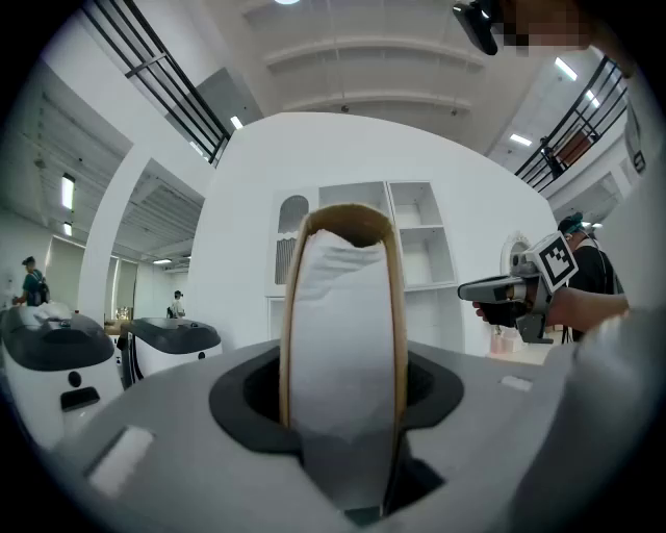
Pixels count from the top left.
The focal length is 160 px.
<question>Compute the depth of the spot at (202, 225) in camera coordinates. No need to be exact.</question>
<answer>131 centimeters</answer>
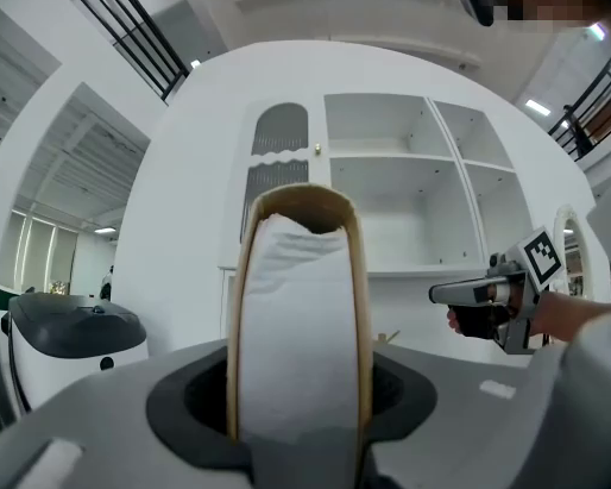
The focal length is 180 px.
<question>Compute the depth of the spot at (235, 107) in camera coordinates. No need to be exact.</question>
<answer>97 centimeters</answer>
